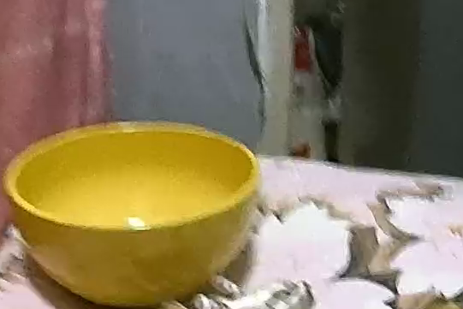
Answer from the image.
In reality, the yellow bowl is 4.6 in wide.
Seen from the camera, the yellow bowl lies at a depth of 13.4 in.
